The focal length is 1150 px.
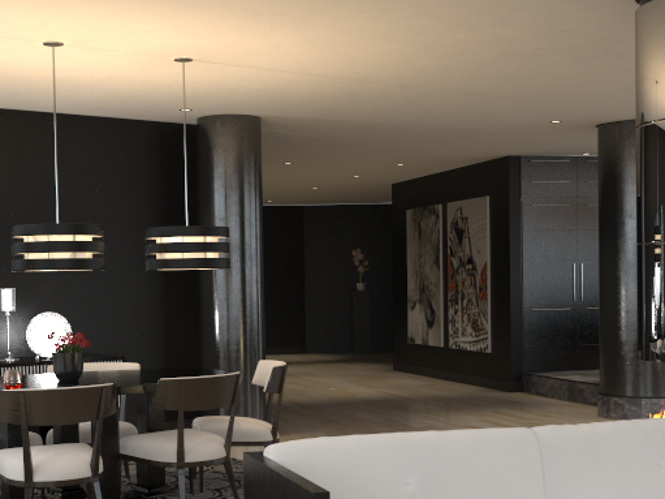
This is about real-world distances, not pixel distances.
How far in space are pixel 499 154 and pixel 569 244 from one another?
137 centimetres

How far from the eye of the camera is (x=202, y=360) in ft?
32.2

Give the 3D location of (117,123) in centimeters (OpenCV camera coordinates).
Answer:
(-181, -106, 970)

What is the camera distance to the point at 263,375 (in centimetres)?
763

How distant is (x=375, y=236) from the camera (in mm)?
21250

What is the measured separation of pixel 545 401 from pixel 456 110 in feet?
13.0

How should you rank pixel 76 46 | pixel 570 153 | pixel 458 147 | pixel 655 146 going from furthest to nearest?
1. pixel 570 153
2. pixel 458 147
3. pixel 76 46
4. pixel 655 146

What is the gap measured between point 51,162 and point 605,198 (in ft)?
16.6

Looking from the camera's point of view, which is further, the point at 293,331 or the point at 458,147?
the point at 293,331

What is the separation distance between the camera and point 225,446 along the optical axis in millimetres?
6619

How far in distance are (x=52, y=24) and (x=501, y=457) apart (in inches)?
144

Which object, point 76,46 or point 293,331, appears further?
point 293,331

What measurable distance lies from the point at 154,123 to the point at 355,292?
1134 cm

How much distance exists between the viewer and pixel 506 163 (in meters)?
13.5

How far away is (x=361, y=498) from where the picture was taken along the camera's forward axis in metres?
3.74

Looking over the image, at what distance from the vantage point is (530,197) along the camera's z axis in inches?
531

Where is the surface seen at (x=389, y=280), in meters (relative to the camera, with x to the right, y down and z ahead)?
(1.05, 0.58, 21.23)

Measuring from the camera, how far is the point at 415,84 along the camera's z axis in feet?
27.7

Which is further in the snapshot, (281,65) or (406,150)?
(406,150)

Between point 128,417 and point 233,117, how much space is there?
8.81ft

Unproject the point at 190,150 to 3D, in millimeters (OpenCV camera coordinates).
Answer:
(-1256, -869, 10175)

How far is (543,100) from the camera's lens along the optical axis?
941cm

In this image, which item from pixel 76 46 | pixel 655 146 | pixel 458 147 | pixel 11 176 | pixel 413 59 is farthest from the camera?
pixel 458 147
